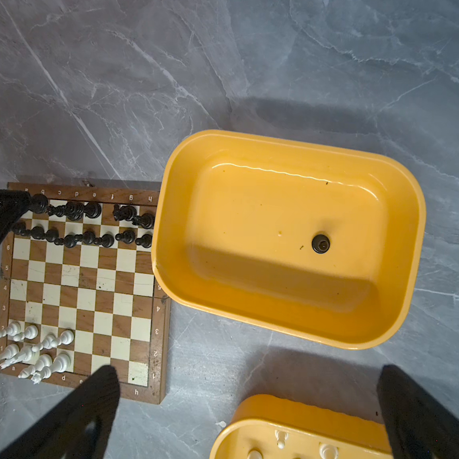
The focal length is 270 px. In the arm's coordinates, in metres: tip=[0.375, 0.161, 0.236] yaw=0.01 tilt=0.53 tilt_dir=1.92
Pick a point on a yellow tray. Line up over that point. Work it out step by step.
Yellow tray: at (252, 192)
Where the gripper would land: (280, 278)
Error right in the picture ≈ -0.032 m
Error up in the picture ≈ 0.093 m
Picture right, in the arm's axes = (cos(yaw), sin(yaw)) = (cos(0.01), sin(0.01)) = (1.000, 0.010)
Picture up, in the arm's axes = (-sin(yaw), cos(yaw)) = (-0.010, 1.000)
Move = error right × picture right + error up × picture up = -0.032 × (1.000, 0.010) + 0.093 × (-0.010, 1.000) = (-0.033, 0.093) m
Target = tip + move = (0.375, 0.161) + (-0.033, 0.093) = (0.342, 0.254) m
Length of the move = √((-0.033)² + 0.093²) = 0.099 m
Lined up already (within 0.02 m)? 0.099 ≥ 0.02, so no
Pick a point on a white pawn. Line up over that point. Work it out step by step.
White pawn: at (10, 350)
Where the gripper would land: (280, 278)
Error right in the picture ≈ -0.345 m
Error up in the picture ≈ -0.093 m
Picture right, in the arm's axes = (cos(yaw), sin(yaw)) = (cos(0.01), sin(0.01)) = (1.000, 0.010)
Picture up, in the arm's axes = (-sin(yaw), cos(yaw)) = (-0.010, 1.000)
Move = error right × picture right + error up × picture up = -0.345 × (1.000, 0.010) + (-0.093) × (-0.010, 1.000) = (-0.344, -0.096) m
Target = tip + move = (0.375, 0.161) + (-0.344, -0.096) = (0.031, 0.065) m
Length of the move = √((-0.344)² + (-0.096)²) = 0.357 m
Lined up already (within 0.02 m)? 0.357 ≥ 0.02, so no
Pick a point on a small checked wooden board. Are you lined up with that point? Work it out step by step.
Small checked wooden board: at (90, 290)
Where the gripper would land: (280, 278)
Error right in the picture ≈ -0.236 m
Error up in the picture ≈ -0.019 m
Picture right, in the arm's axes = (cos(yaw), sin(yaw)) = (cos(0.01), sin(0.01)) = (1.000, 0.010)
Picture up, in the arm's axes = (-sin(yaw), cos(yaw)) = (-0.010, 1.000)
Move = error right × picture right + error up × picture up = -0.236 × (1.000, 0.010) + (-0.019) × (-0.010, 1.000) = (-0.236, -0.021) m
Target = tip + move = (0.375, 0.161) + (-0.236, -0.021) = (0.139, 0.140) m
Length of the move = √((-0.236)² + (-0.021)²) = 0.237 m
Lined up (within 0.02 m)? 0.237 ≥ 0.02, so no
